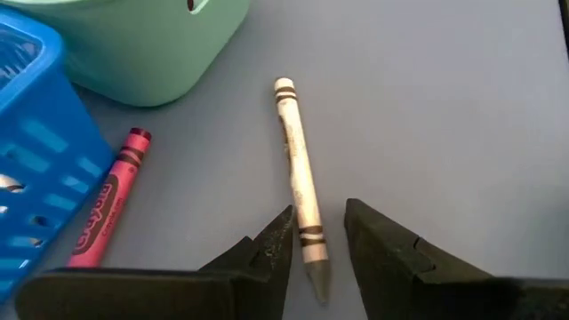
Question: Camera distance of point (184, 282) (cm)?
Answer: 3.5 centimetres

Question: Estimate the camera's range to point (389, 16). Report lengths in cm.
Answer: 15.4 centimetres

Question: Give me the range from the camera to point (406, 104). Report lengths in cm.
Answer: 13.1 centimetres

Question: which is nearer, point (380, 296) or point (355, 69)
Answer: Point (380, 296)

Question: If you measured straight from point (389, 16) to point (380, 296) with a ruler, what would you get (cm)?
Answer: 14.3 centimetres

